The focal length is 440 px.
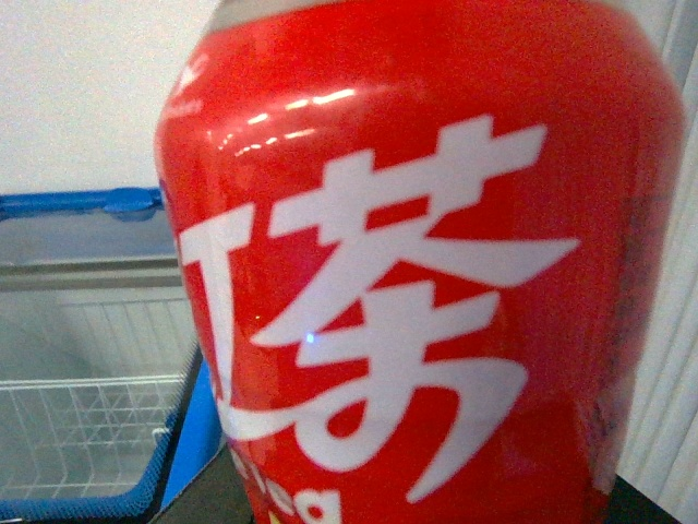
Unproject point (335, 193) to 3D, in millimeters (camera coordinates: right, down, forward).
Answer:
(-2, -11, 63)

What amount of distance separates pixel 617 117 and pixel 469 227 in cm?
2.9

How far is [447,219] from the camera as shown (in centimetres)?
6.2

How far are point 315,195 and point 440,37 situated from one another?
2.8 cm

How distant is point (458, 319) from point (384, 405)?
0.017m

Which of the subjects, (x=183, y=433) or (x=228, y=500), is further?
(x=183, y=433)

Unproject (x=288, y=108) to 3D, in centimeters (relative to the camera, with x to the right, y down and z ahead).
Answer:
(-0.9, -2.3, 6.3)

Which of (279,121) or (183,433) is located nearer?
(279,121)

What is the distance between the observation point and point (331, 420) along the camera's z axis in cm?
6.7

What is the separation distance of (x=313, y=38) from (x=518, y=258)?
0.146 ft

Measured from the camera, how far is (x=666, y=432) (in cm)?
46.4

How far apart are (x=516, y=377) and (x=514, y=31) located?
0.168ft

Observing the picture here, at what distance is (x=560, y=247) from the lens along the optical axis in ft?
0.214

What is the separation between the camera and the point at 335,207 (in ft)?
0.206

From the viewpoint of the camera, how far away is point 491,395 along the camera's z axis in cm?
6.6

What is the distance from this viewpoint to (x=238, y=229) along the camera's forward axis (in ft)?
0.224

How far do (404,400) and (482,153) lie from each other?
1.48 inches

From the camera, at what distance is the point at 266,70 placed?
6.7 cm

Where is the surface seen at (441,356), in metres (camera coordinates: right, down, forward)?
(0.014, 0.013, 0.064)

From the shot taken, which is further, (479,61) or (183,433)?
(183,433)

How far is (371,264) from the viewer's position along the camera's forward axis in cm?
6.3
